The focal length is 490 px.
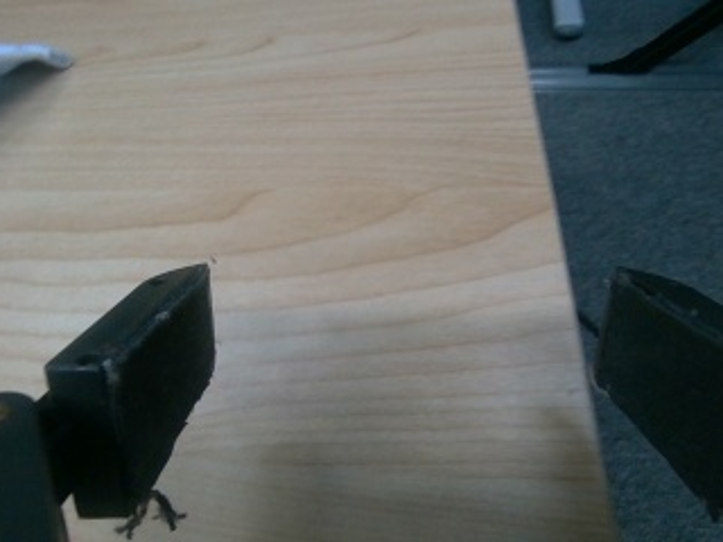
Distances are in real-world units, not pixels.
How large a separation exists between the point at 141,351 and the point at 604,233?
3.300ft

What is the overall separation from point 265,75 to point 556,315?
0.151 meters

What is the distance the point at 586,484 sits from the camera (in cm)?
10.6

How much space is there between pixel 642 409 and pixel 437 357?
0.167ft

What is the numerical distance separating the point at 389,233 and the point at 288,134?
62mm

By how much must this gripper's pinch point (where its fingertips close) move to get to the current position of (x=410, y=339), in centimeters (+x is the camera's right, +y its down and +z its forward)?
(0.5, 1.2, 1.7)

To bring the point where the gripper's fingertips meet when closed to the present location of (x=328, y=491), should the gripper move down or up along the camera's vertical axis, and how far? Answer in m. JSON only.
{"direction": "down", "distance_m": 0.043}

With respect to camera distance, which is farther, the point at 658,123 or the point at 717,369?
the point at 658,123

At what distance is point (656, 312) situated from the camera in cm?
8.0

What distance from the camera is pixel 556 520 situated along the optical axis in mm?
102

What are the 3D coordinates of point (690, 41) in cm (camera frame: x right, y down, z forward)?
(72.8, -50.8, 108.6)

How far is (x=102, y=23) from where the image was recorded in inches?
9.73

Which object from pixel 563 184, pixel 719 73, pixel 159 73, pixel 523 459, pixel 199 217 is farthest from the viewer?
pixel 719 73

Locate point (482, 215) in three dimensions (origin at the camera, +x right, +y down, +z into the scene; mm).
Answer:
(37, -17, 152)

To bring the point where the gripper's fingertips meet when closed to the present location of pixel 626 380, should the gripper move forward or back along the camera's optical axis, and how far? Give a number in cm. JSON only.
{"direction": "back", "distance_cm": 2.5}

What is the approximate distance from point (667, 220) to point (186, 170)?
1011 mm

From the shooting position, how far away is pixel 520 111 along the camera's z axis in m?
0.179

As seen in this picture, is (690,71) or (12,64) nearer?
(12,64)

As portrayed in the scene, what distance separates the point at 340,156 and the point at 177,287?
101 millimetres

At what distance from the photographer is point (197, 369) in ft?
0.291

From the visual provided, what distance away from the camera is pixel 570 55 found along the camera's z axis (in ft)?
4.198

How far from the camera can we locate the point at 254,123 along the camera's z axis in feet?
0.615

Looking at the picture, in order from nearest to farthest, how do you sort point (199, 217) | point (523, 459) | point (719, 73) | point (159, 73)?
point (523, 459) < point (199, 217) < point (159, 73) < point (719, 73)

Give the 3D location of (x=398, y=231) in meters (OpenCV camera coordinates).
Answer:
(0.011, -0.012, 0.151)

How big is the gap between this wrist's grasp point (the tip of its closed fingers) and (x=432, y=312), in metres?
0.025

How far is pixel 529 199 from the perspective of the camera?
6.08 inches

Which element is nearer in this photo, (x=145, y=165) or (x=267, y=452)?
(x=267, y=452)
